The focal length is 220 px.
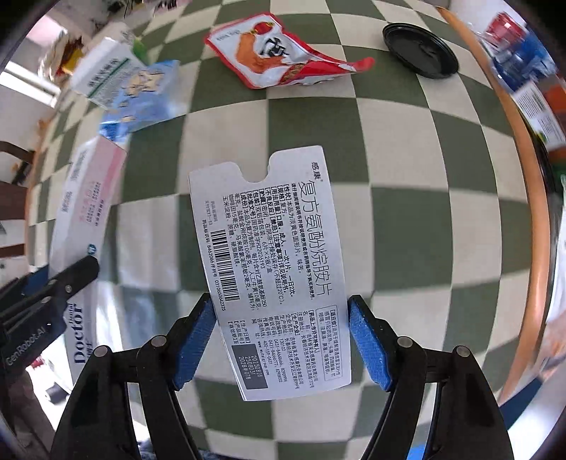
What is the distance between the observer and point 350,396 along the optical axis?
162mm

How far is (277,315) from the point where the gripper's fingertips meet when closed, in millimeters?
11

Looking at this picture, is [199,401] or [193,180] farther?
[199,401]

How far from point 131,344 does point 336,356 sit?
0.721 ft

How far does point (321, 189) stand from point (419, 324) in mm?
149

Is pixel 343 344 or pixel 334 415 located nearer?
pixel 343 344

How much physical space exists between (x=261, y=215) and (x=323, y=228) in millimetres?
38

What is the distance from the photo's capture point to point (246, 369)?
0.129 m

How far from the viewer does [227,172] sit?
0.127 meters

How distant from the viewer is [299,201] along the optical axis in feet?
0.428

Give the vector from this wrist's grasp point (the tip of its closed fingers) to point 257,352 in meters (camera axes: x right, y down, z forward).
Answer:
(-0.018, 0.038, 0.001)

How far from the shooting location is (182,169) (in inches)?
7.14

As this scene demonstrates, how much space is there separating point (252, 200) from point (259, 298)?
6.0 centimetres

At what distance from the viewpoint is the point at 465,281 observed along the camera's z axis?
15.3cm

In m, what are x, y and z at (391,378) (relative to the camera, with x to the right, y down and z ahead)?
(0.040, 0.051, 0.060)

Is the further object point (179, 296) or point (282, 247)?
point (179, 296)

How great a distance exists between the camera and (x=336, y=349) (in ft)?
0.423

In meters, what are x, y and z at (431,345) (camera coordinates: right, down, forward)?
(0.143, 0.102, 0.155)

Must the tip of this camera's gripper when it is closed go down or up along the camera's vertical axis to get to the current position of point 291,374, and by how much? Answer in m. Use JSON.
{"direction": "down", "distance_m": 0.059}

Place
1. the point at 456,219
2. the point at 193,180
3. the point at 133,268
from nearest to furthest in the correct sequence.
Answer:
the point at 193,180 → the point at 456,219 → the point at 133,268

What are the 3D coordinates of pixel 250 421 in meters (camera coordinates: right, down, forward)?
(-0.034, 0.192, 0.168)

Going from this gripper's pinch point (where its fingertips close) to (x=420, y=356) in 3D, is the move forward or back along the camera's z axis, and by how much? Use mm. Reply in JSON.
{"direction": "back", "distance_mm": 65}

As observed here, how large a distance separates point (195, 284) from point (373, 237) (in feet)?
0.506

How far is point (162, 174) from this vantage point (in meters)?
0.184

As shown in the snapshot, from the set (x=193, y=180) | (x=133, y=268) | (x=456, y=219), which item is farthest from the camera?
(x=133, y=268)

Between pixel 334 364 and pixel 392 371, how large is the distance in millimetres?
76

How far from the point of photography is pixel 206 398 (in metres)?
0.174
